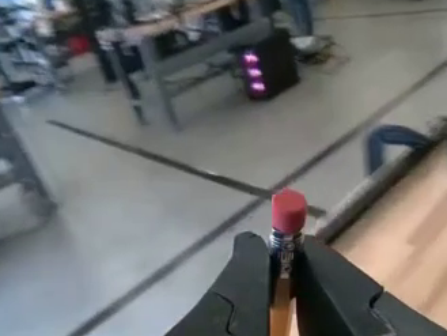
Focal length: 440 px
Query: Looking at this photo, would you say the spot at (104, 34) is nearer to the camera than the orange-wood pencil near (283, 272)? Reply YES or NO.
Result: NO
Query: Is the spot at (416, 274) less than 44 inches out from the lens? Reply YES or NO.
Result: YES
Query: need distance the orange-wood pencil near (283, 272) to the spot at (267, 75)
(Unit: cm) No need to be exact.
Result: 366 centimeters
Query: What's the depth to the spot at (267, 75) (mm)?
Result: 3641 millimeters
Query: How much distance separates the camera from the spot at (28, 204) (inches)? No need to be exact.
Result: 125 inches
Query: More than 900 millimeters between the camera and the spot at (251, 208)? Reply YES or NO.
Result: YES
